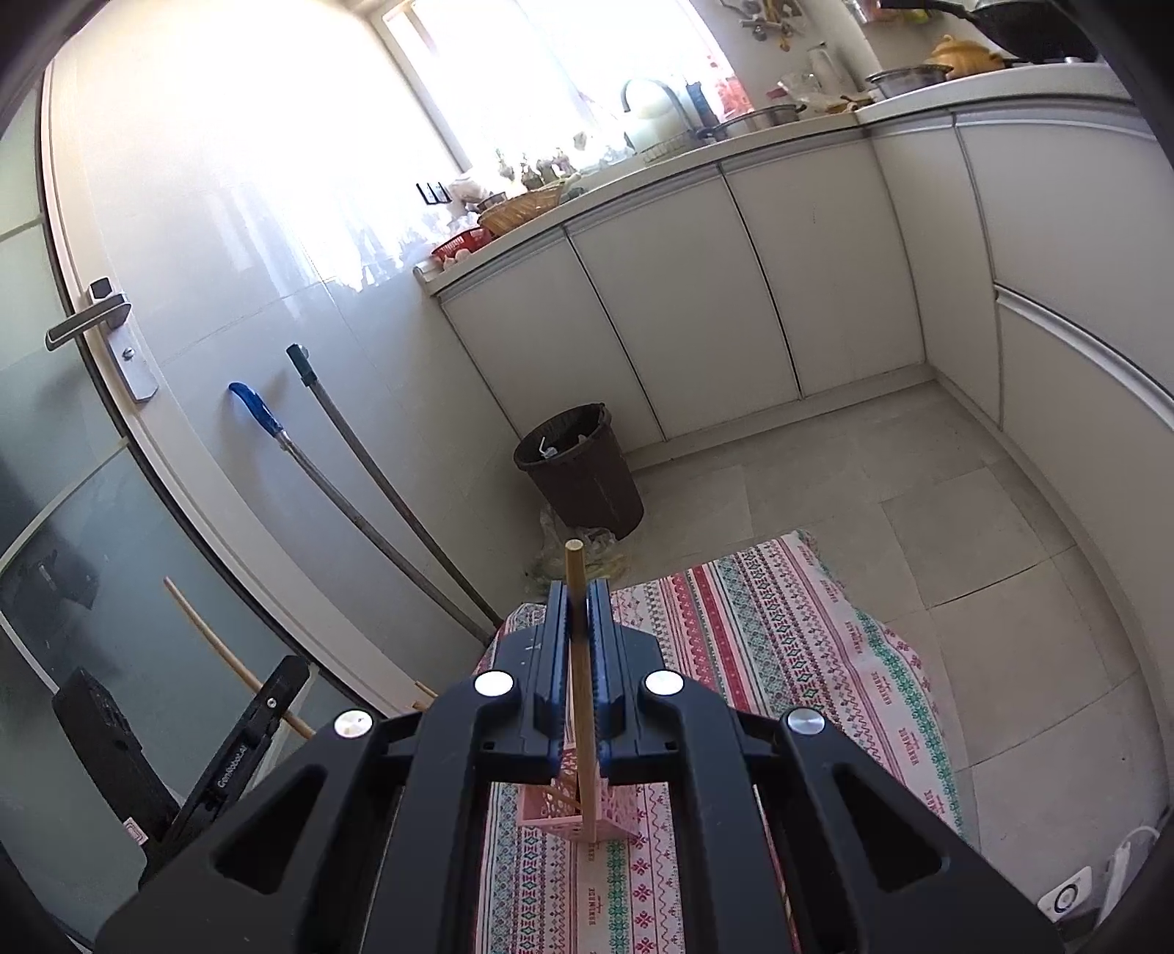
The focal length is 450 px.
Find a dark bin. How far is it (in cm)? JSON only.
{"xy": [588, 485], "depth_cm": 103.0}
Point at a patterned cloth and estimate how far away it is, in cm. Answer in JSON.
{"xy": [760, 624], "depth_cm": 45.2}
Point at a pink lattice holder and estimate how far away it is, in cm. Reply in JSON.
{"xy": [540, 809], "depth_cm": 31.7}
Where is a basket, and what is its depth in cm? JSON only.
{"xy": [527, 207], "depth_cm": 100.4}
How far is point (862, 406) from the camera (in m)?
1.057
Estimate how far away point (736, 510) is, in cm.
101.0
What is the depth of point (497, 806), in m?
0.404
